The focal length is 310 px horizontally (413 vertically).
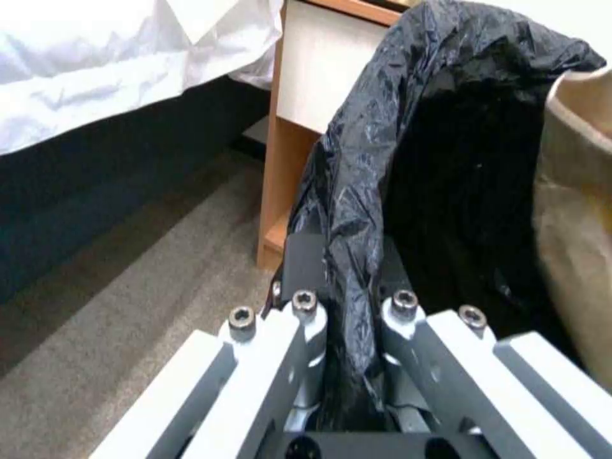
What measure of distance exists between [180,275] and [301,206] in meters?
0.59

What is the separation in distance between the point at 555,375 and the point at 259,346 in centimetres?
6.8

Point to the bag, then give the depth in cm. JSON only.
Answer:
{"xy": [447, 159], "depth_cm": 17.7}

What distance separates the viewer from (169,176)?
1.622 feet

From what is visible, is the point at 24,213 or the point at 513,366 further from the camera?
the point at 24,213

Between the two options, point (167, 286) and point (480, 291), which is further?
point (167, 286)

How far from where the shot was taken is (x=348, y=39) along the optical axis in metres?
0.45

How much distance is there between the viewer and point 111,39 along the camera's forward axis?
264 millimetres

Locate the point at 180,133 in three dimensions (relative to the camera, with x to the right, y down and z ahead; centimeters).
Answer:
(-19.6, -11.2, 48.7)

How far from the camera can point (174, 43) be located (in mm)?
321

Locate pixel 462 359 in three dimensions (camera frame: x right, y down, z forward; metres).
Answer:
(0.035, 0.022, 0.070)

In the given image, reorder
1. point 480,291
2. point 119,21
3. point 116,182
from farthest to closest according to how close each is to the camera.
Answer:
point 116,182
point 119,21
point 480,291

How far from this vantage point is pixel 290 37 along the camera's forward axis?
484 mm

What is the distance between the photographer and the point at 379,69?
0.12 meters

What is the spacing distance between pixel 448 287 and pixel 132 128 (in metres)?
0.39

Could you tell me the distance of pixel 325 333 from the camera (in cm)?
9.1

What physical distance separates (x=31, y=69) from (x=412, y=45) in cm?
25.8

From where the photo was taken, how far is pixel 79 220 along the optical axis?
0.37 meters
